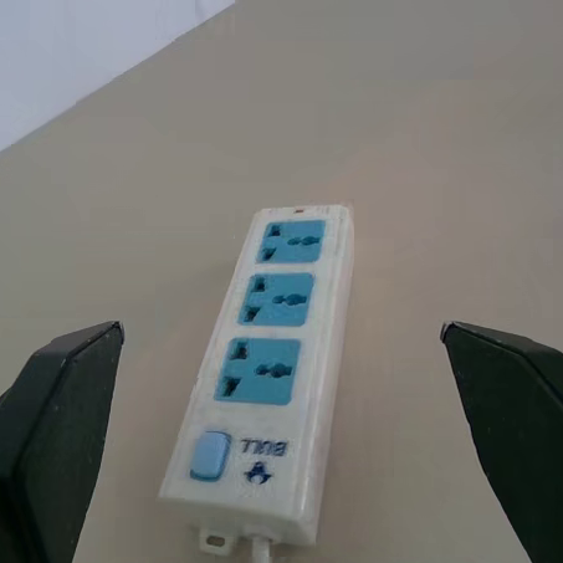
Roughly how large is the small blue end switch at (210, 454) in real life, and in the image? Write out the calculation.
Physical size ≈ 1.8 cm
Edges: (204, 480), (216, 432)
Size in pixels = √((216 − 204)² + (480 − 432)²) = 49 px
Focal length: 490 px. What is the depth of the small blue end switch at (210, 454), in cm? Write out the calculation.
Distance = focal length × physical size ÷ size in pixels = 490 × 1.8 ÷ 49 = 18.0 cm
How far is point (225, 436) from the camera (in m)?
0.181
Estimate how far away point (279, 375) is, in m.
0.199
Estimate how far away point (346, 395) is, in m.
0.225
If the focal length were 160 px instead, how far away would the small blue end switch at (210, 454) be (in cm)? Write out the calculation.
Distance = focal length × physical size ÷ size in pixels = 160 × 1.8 ÷ 49 = 5.9 cm
